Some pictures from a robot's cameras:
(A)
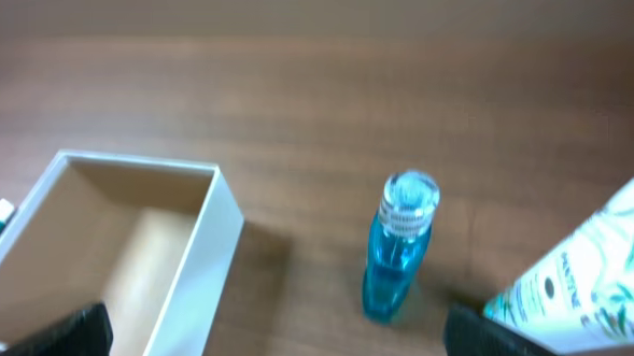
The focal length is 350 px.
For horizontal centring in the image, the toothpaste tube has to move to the left.
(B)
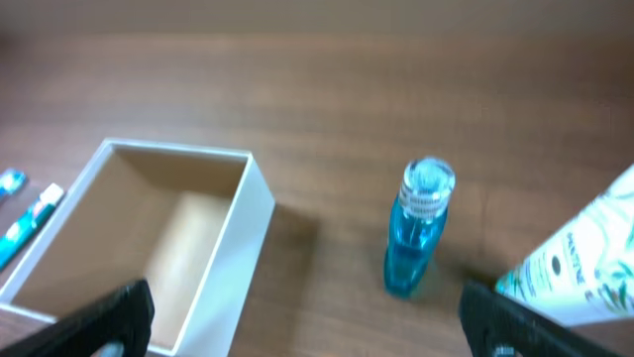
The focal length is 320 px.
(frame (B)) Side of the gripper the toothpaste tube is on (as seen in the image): right
